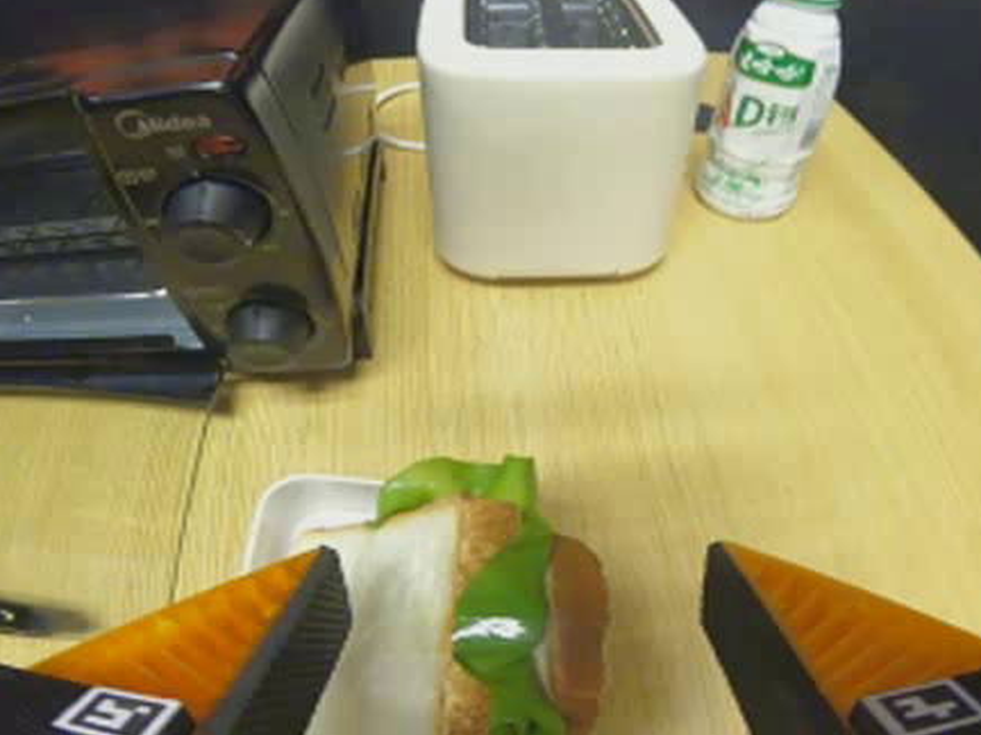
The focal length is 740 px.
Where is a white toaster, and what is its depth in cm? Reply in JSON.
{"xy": [562, 57], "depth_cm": 29.2}
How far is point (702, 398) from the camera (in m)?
0.348
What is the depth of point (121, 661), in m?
0.092
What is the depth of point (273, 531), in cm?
26.3
